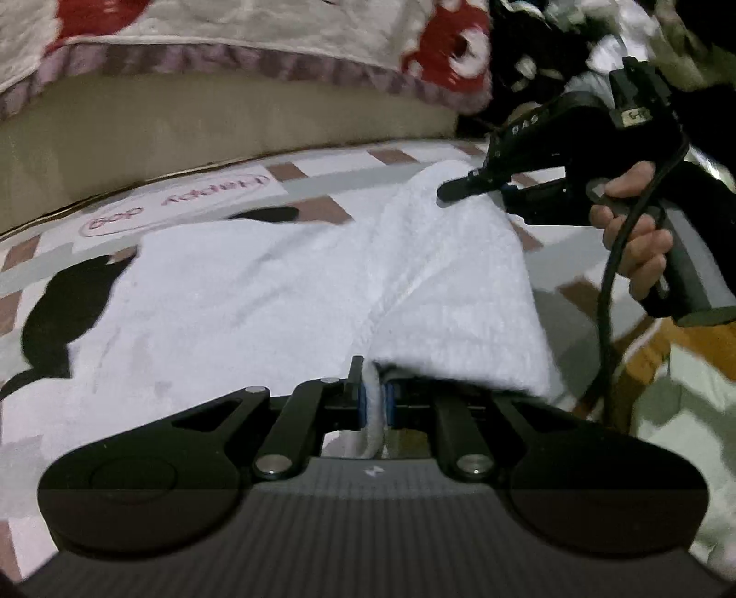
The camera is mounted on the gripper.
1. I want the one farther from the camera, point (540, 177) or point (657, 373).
Checking point (540, 177) against point (657, 373), the farther from the camera turns out to be point (540, 177).
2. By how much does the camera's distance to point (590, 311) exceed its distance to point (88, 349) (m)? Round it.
Point (590, 311) sits deeper in the scene than point (88, 349), by 0.12 meters.
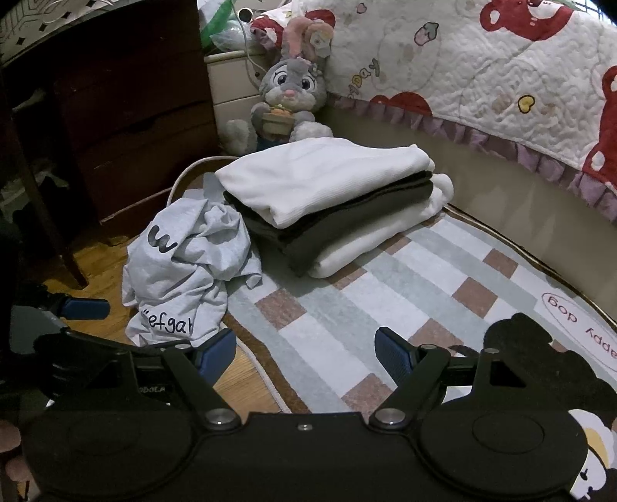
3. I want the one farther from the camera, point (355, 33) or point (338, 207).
Checking point (355, 33) against point (338, 207), the farther from the camera turns out to be point (355, 33).
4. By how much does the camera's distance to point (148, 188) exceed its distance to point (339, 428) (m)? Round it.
Point (148, 188) sits deeper in the scene than point (339, 428), by 0.54 meters.
